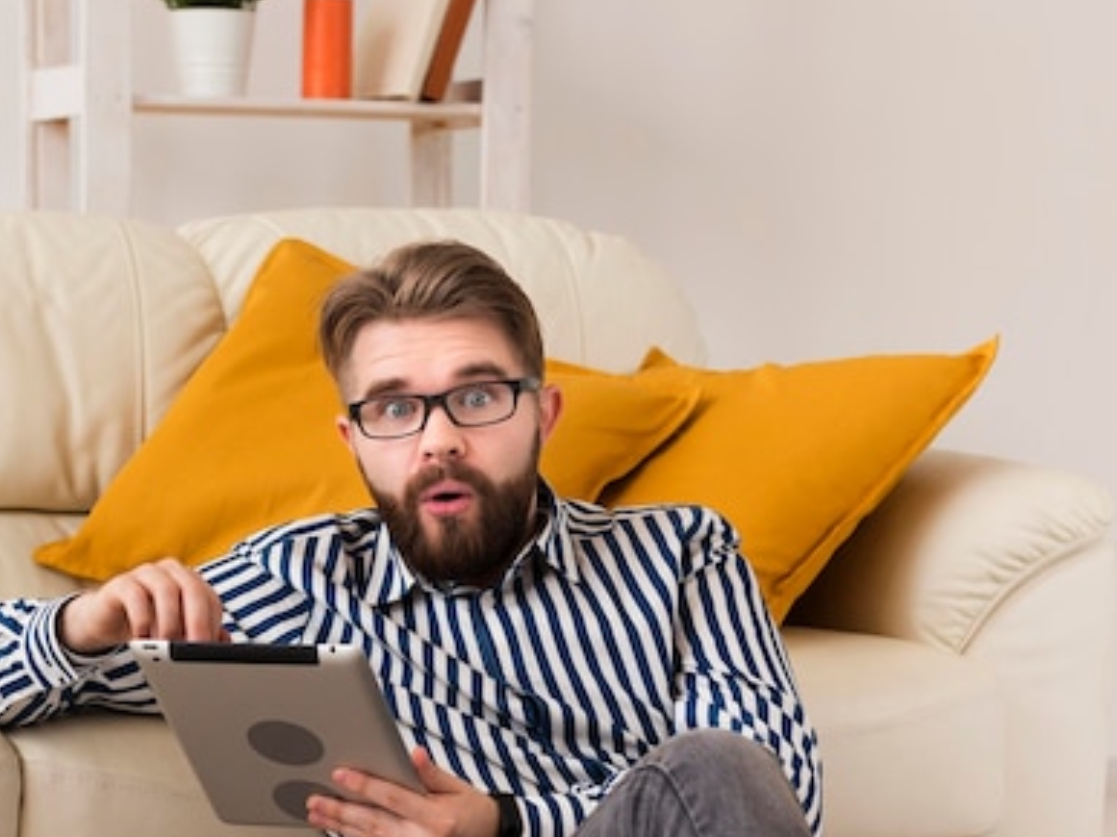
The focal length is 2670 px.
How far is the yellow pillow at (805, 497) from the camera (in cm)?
270.7
